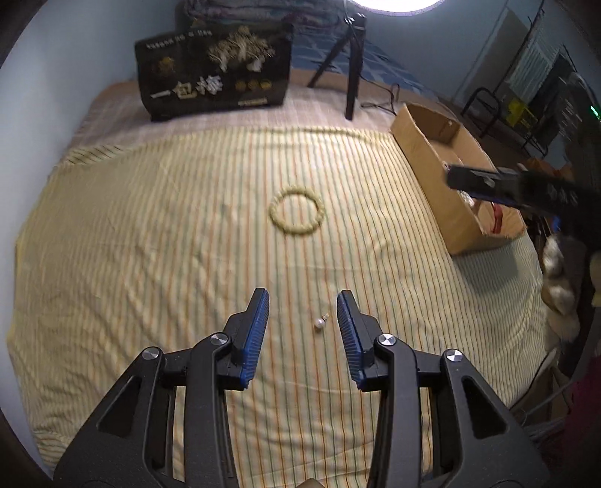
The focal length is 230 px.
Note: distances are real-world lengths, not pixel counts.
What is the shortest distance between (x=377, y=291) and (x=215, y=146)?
10.43 inches

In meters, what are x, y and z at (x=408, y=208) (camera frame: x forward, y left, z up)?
(0.281, -0.141, 0.038)

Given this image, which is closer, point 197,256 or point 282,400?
point 282,400

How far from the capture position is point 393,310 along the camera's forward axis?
0.704 ft

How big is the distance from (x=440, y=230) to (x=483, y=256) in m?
0.097

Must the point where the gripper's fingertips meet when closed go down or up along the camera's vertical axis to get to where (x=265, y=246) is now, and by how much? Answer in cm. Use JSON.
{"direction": "up", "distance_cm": 2.6}

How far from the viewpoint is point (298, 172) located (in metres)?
0.278

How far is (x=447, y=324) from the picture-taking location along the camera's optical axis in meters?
0.216

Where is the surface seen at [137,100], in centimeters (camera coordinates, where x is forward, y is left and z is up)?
(31.6, 32.9, 27.4)

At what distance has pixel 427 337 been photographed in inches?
8.05

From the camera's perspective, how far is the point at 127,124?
11.01 inches

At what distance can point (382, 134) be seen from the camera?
35.6 cm

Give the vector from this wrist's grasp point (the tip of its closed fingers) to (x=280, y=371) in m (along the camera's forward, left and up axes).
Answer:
(0.043, 0.017, -0.080)

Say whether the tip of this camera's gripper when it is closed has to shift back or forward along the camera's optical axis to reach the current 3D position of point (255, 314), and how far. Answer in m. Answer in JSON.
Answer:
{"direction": "back", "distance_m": 0.035}

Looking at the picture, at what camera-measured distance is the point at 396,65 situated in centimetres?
75.7

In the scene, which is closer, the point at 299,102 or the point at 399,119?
the point at 399,119

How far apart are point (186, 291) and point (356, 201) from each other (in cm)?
21.1

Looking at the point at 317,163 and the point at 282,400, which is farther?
the point at 317,163

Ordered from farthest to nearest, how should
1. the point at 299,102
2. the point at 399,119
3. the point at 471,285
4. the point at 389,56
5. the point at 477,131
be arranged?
the point at 477,131, the point at 389,56, the point at 299,102, the point at 399,119, the point at 471,285

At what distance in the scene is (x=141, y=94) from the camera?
0.238 m

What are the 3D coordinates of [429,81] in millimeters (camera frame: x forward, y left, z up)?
(1458, -1130, 1365)

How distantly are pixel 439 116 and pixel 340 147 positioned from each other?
0.238 m

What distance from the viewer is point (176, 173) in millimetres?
246

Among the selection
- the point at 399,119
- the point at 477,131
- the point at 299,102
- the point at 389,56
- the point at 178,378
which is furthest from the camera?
the point at 477,131

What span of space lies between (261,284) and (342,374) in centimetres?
11.1

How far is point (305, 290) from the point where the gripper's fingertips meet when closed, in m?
0.082

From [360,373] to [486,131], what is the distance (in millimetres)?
2110
